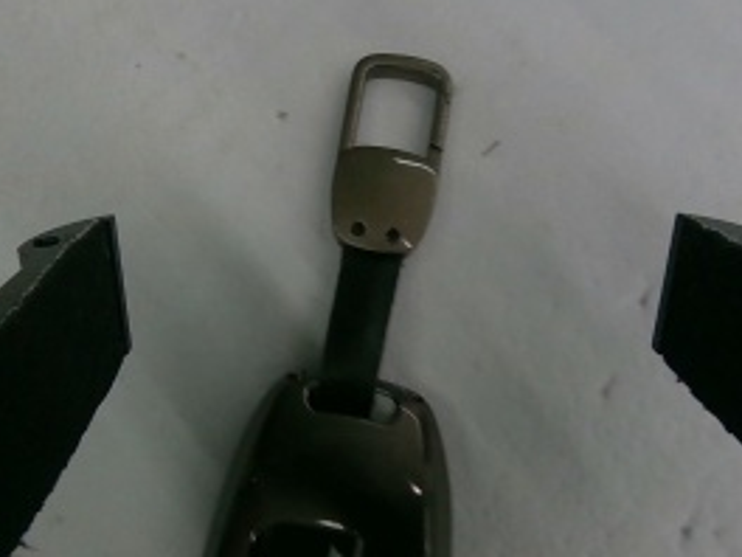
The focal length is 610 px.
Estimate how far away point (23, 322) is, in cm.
7.0
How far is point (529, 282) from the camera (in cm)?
12.1
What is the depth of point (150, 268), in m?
0.125
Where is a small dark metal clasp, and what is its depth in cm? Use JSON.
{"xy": [386, 178], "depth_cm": 11.8}
